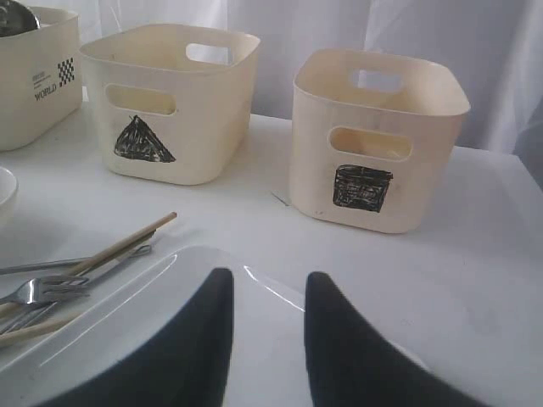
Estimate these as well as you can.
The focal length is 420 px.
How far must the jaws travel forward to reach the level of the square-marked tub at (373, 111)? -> About 24.7 centimeters along the axis.
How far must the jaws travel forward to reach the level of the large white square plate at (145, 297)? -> About 18.3 centimeters along the axis.
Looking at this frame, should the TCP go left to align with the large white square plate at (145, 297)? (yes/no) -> yes
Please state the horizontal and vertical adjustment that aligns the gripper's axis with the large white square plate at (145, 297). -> Move 9.7 centimeters to the left and 12.6 centimeters down.
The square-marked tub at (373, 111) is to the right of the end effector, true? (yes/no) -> yes
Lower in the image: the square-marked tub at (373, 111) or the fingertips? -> The fingertips are lower in the image.
